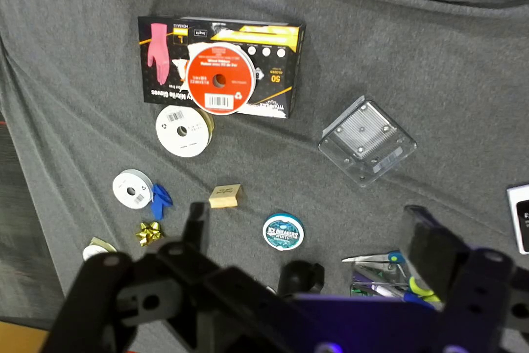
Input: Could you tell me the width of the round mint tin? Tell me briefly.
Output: Around 8 centimetres, I'd say.
